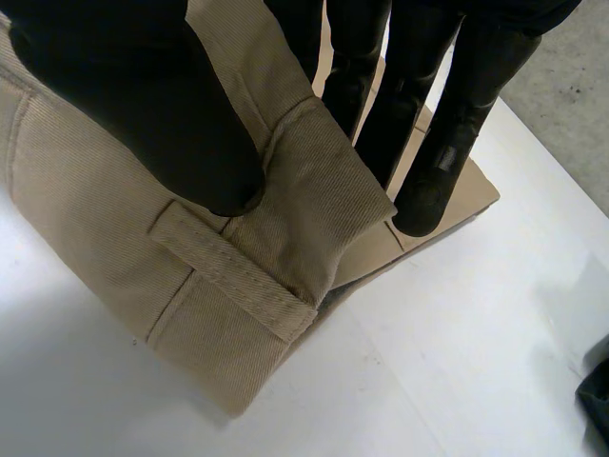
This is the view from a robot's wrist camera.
depth reading for the surface at (493, 236): 0.32 meters
Euclidean the surface at (493, 236)–the surface at (48, 398): 0.32 meters
measured depth of the surface at (48, 398): 0.12 meters
nearer item, the surface at (456, 336) vs the surface at (58, 266): The surface at (58, 266)
farther target (the surface at (388, 259), the surface at (53, 352)): The surface at (388, 259)
